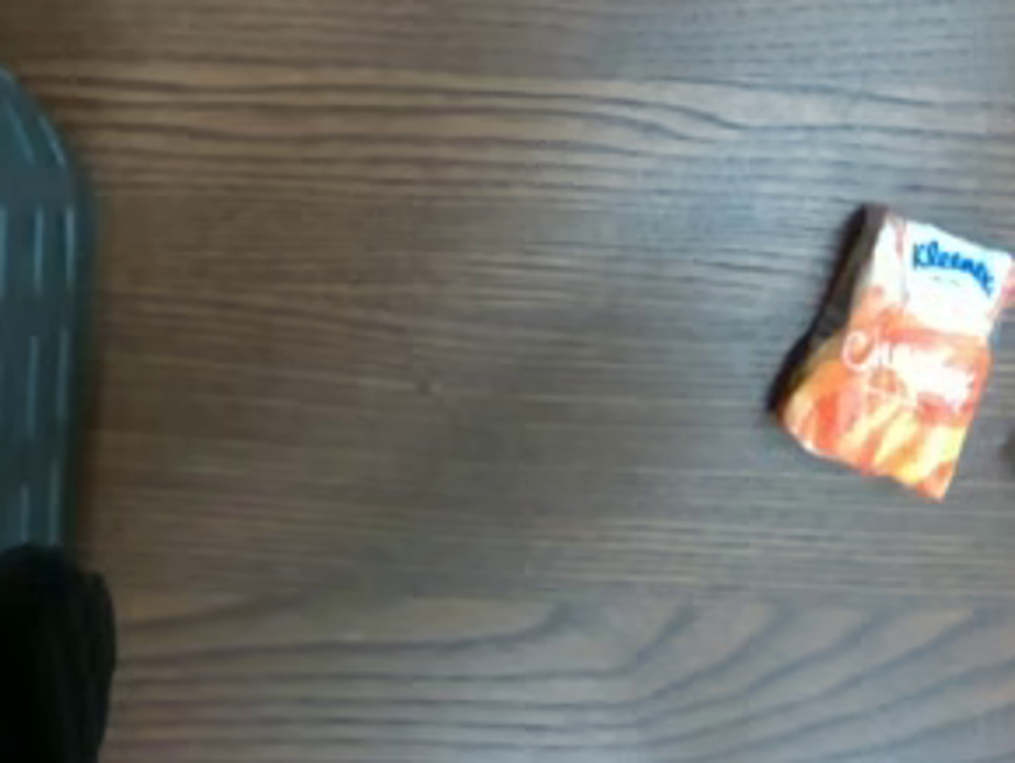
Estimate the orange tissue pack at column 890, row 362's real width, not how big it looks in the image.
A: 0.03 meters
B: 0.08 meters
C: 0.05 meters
C

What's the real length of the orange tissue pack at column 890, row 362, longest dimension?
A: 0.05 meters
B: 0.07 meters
B

